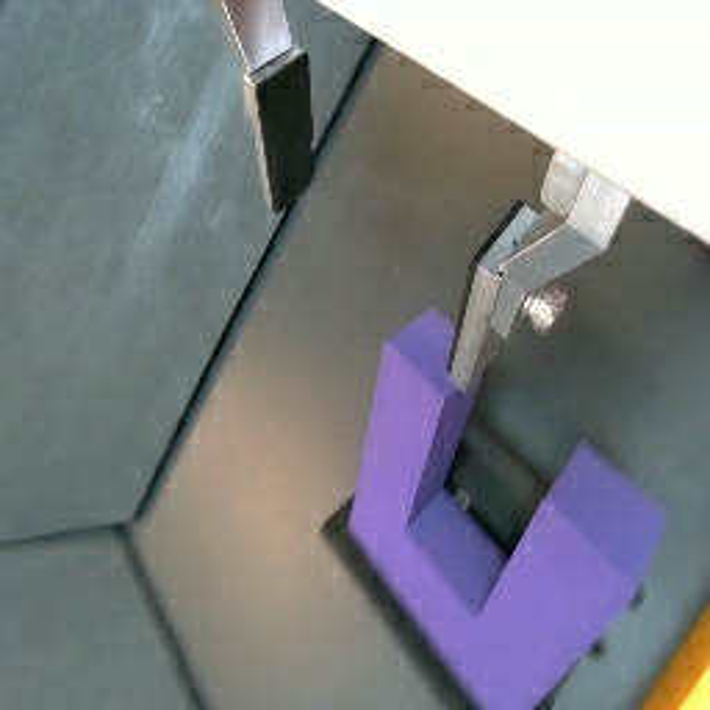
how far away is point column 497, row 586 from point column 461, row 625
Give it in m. Estimated: 0.033 m.
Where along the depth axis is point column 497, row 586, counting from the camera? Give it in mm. That's 162 mm.
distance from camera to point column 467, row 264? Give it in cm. Its depth is about 25.8 cm.
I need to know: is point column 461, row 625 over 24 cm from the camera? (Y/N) N
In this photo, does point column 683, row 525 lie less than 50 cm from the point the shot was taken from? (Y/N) Y
